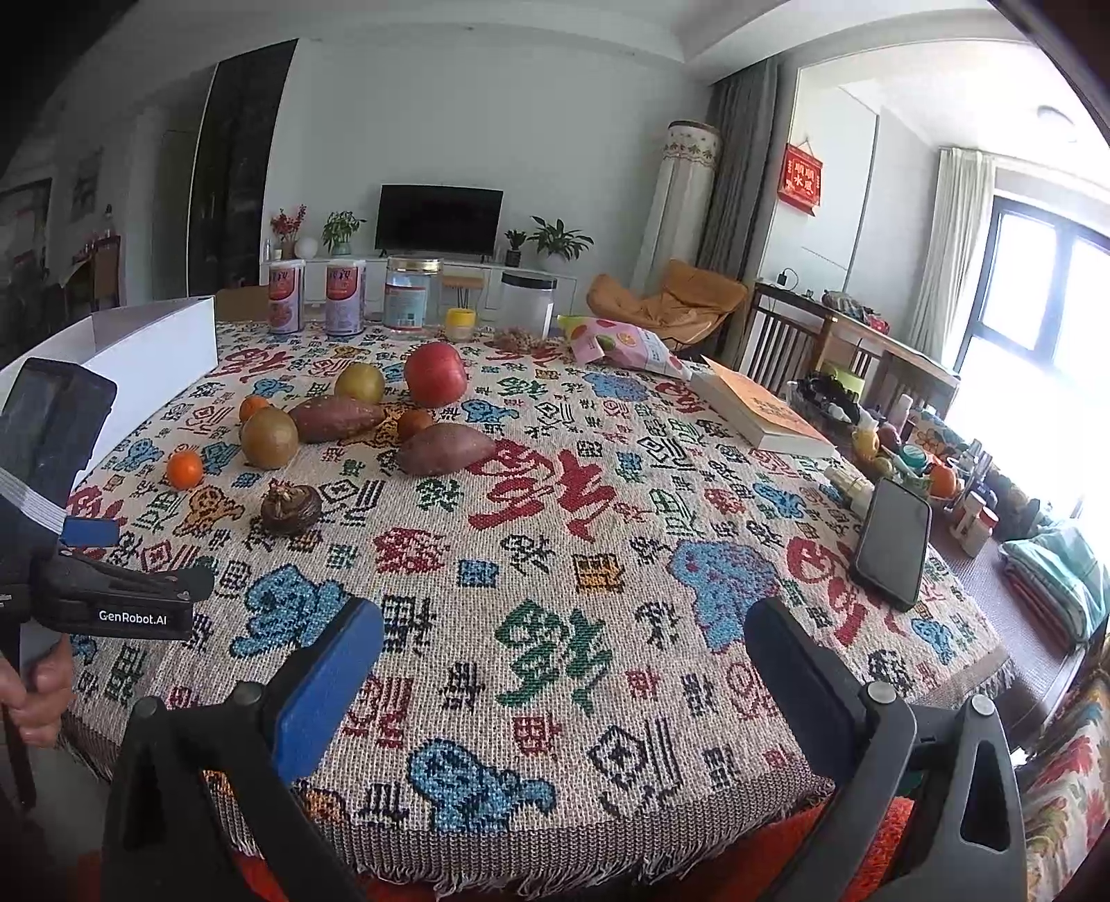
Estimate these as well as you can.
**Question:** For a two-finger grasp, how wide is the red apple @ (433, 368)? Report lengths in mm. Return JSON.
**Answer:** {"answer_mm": 57}

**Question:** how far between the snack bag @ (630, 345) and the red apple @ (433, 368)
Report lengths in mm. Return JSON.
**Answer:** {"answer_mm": 340}

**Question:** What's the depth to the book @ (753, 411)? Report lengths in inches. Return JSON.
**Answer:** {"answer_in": 19.3}

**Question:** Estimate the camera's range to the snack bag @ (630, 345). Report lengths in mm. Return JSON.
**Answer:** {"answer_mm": 620}

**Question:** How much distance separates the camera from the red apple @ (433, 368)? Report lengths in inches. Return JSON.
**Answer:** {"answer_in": 15.1}

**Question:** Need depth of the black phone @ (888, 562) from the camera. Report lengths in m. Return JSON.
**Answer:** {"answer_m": 0.295}

